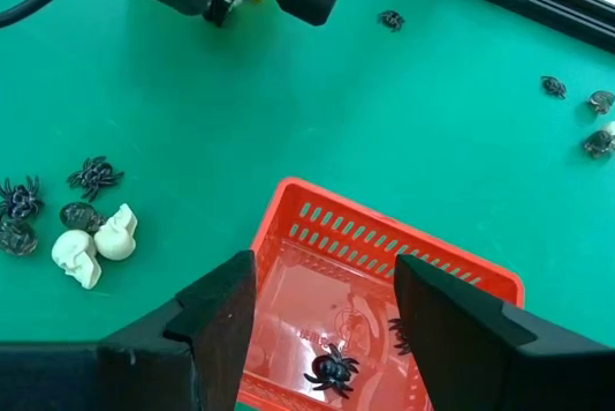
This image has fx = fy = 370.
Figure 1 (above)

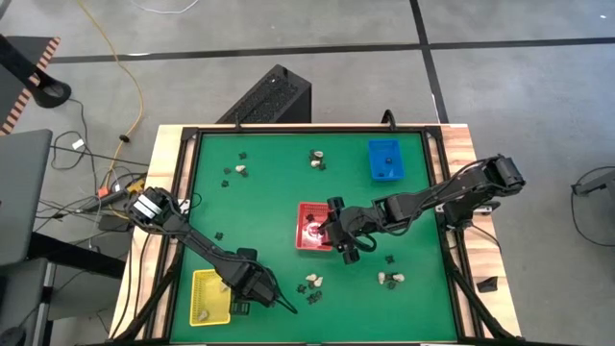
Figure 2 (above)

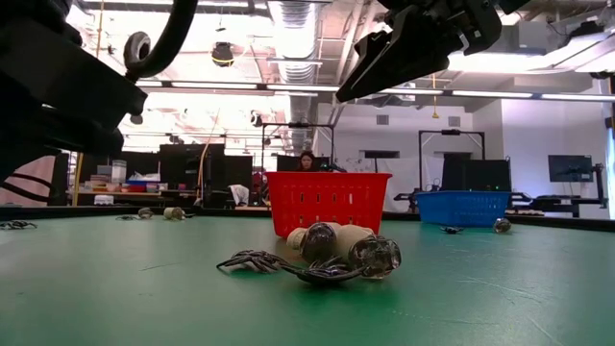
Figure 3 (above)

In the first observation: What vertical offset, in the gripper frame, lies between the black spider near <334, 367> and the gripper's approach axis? 113 millimetres down.
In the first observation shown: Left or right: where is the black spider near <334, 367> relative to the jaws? I'd say right.
